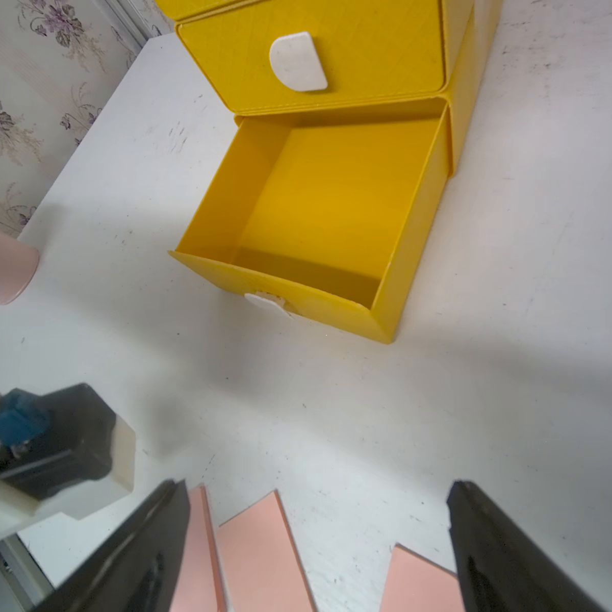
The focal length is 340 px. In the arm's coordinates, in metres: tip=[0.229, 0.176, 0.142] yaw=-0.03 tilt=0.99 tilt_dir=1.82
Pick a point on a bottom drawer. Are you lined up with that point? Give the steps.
Bottom drawer: pixel (311, 222)
Going straight down, the gripper lands at: (400, 496)
Offset right in the picture ≈ -0.056 m
Offset up in the picture ≈ 0.210 m
Picture right, in the arm's axes = (cos(yaw), sin(yaw)) = (cos(-0.03), sin(-0.03)) = (1.000, -0.030)
Picture up, in the arm's axes = (-sin(yaw), cos(yaw)) = (0.030, 1.000)
Move = offset right × picture right + offset up × picture up = -0.056 × (1.000, -0.030) + 0.210 × (0.030, 1.000) = (-0.050, 0.212) m
Goal = tip + move = (0.229, 0.176) + (-0.050, 0.212) = (0.179, 0.388) m
Distance to move = √((-0.050)² + 0.212²) = 0.218 m
Lined up (within 0.02 m)? 0.218 ≥ 0.02, so no
